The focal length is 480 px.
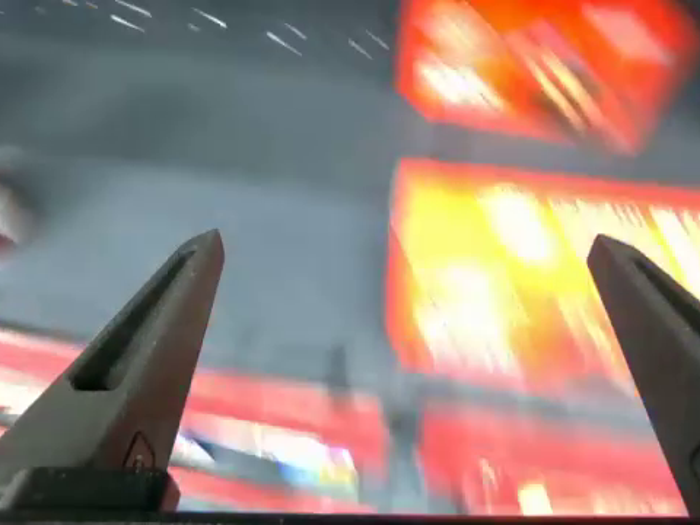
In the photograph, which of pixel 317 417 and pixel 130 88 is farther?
pixel 130 88

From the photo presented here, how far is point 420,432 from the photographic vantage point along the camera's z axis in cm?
27.0

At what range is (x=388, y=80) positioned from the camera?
17.80 inches

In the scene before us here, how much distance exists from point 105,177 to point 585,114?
16.06 inches

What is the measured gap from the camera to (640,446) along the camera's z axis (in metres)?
0.25

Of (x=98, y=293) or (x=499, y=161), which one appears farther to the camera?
(x=499, y=161)

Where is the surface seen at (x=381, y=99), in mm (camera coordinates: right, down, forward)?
(30, -153, 444)

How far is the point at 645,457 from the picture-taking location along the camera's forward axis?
25.0 cm

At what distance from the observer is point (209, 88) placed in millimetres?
448

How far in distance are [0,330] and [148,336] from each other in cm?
28.7

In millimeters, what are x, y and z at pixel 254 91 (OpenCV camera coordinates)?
(-89, -160, 449)

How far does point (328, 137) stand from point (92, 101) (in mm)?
215

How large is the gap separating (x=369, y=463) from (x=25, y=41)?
20.15 inches

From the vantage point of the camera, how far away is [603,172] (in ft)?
1.28

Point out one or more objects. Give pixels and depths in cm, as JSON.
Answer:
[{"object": "blurry orange box", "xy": [569, 277], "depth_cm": 23.5}]

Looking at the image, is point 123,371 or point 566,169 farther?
point 566,169

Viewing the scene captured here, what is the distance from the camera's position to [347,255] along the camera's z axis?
0.34 m

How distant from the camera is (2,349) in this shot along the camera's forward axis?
0.31 m
